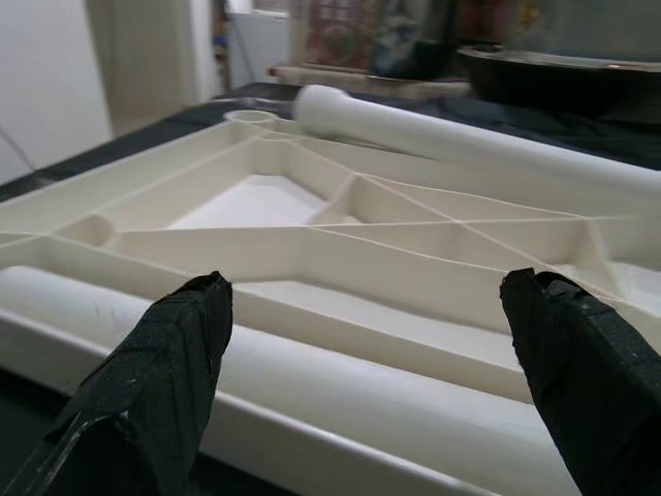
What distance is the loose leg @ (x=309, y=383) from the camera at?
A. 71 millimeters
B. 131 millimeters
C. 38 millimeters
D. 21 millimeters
B
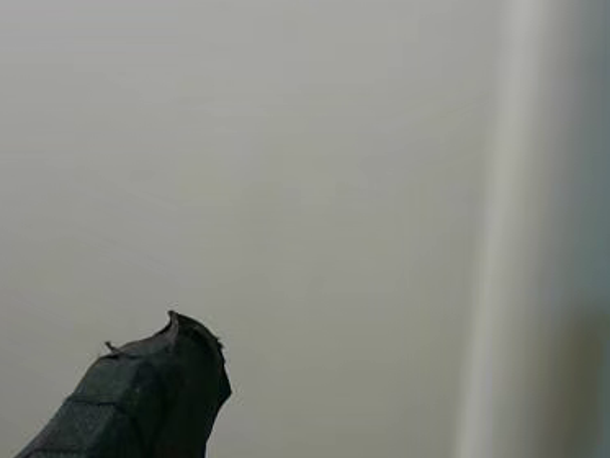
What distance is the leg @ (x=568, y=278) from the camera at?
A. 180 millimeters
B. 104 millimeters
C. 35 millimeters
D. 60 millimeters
B
